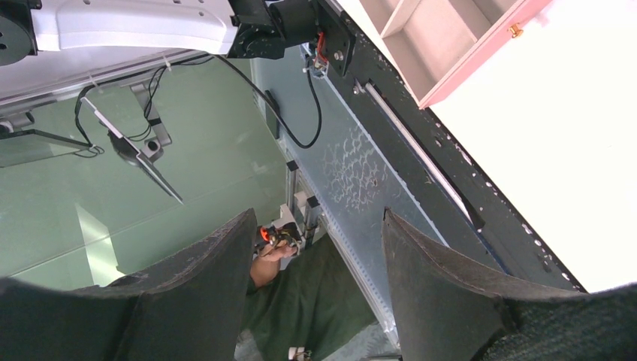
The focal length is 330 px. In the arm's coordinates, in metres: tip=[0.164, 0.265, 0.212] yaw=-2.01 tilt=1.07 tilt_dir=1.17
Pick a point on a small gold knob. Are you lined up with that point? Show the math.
Small gold knob: pixel (516, 31)
Going straight down, the gripper lands at: (593, 87)
Error right in the image ≈ -0.056 m
Error up in the image ≈ 0.015 m
Image right, in the arm's axes = (cos(yaw), sin(yaw)) = (cos(-2.01), sin(-2.01)) = (-0.425, -0.905)
Image up, in the arm's axes = (-sin(yaw), cos(yaw)) = (0.905, -0.425)
Move = error right × image right + error up × image up = -0.056 × (-0.425, -0.905) + 0.015 × (0.905, -0.425) = (0.037, 0.044) m
New position = tip + move = (0.164, 0.265) + (0.037, 0.044) = (0.201, 0.309) m
Length of the move = √(0.037² + 0.044²) = 0.057 m
Lined up (within 0.02 m)? 0.057 ≥ 0.02, so no
